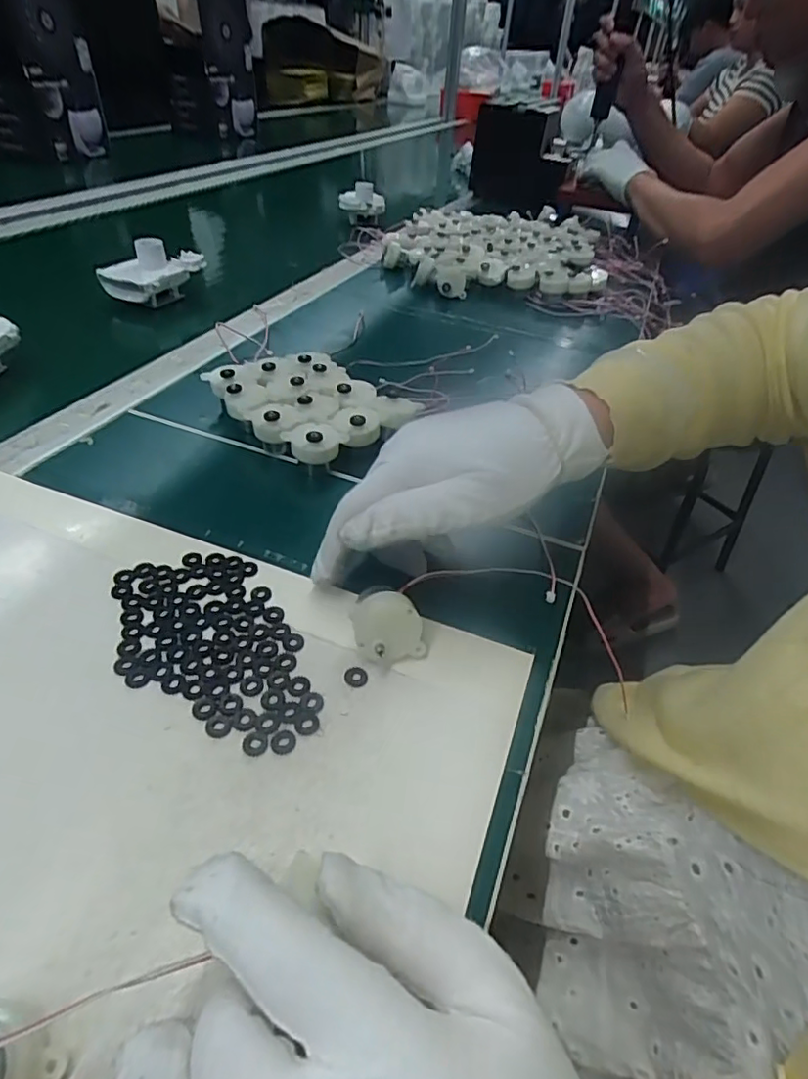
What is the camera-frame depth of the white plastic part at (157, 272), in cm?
60.3
